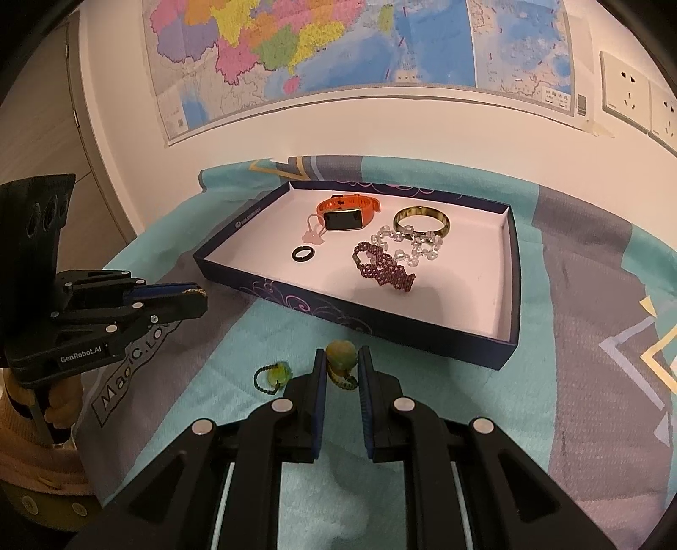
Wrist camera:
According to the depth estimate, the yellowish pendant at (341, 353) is one hundred nineteen millimetres from the camera.
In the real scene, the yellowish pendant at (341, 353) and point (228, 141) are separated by five hundred thirty-nine millimetres, point to point.
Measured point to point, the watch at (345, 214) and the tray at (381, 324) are one hundred forty-four millimetres apart.
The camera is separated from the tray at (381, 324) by one hundred sixty-four millimetres.
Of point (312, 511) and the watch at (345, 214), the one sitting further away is the watch at (345, 214).
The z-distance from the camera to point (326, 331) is one hundred eighty-nine millimetres.
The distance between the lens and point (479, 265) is two hundred eleven millimetres.
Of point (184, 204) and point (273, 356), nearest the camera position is point (273, 356).
